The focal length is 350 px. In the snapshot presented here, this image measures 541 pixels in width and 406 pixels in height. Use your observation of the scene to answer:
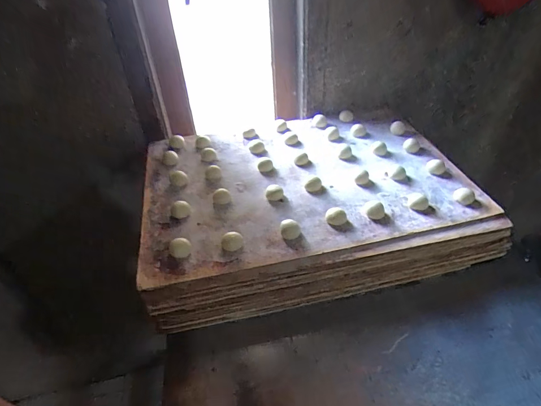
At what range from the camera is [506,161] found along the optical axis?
3.906ft

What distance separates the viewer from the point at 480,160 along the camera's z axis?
3.864 ft

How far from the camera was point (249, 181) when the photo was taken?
0.69 meters

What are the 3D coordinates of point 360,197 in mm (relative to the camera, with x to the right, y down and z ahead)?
(167, -11, 637)

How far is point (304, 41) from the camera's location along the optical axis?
0.79 meters

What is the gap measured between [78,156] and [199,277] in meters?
0.62

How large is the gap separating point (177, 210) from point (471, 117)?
938 millimetres

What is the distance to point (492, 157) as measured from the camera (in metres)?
1.18

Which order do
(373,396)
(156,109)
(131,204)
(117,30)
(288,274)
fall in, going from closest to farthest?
(373,396), (288,274), (117,30), (156,109), (131,204)

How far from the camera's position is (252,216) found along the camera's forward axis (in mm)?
611

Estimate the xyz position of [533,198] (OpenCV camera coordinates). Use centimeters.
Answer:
(98.0, -1.8, 126.4)

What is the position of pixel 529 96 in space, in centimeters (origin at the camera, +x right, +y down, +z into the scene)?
(79.5, -32.5, 104.2)

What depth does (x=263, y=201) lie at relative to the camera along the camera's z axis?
634 millimetres

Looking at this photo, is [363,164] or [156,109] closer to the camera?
[363,164]

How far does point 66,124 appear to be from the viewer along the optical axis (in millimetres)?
895

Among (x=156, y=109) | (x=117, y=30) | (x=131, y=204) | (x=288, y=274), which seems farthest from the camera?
(x=131, y=204)

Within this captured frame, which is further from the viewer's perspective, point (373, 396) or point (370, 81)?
point (370, 81)

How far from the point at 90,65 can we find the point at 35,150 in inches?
10.77

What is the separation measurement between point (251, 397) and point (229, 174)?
40.6 cm

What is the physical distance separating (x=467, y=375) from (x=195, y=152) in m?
0.64

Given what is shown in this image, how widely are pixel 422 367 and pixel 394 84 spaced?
26.40 inches

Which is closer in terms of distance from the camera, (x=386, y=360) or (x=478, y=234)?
(x=386, y=360)

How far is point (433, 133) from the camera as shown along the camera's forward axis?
41.58 inches
